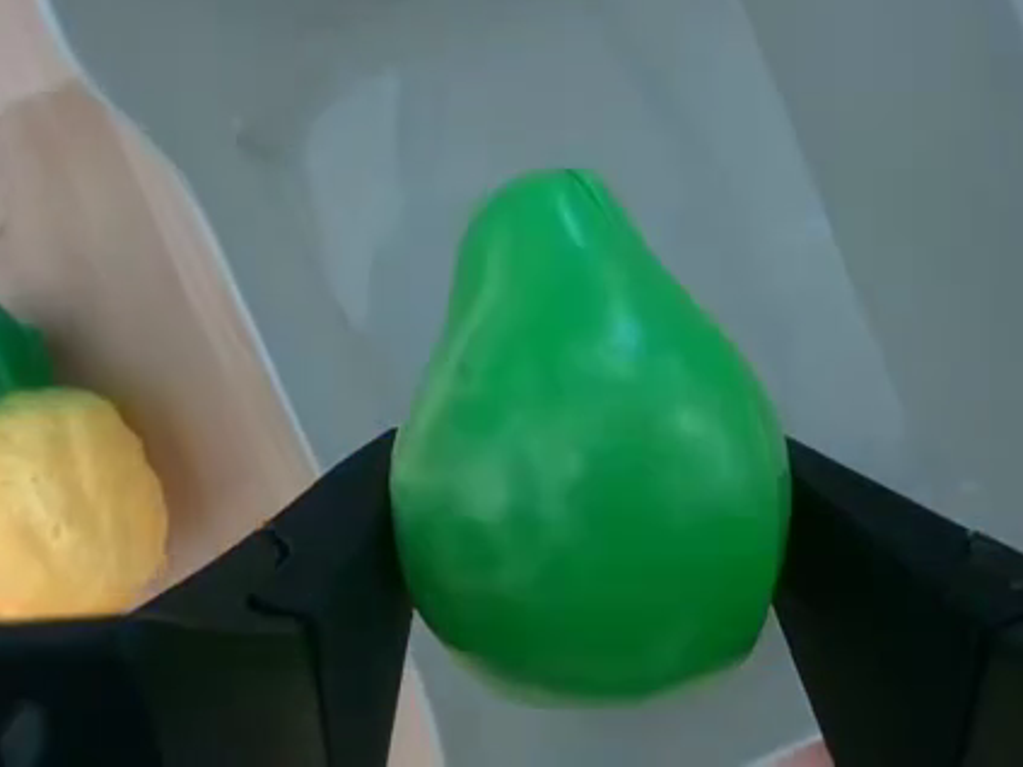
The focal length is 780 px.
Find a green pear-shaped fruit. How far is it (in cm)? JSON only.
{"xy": [585, 466], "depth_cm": 7.3}
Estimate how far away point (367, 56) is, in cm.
19.0
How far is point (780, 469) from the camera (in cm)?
8.2
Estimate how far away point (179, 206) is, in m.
0.194
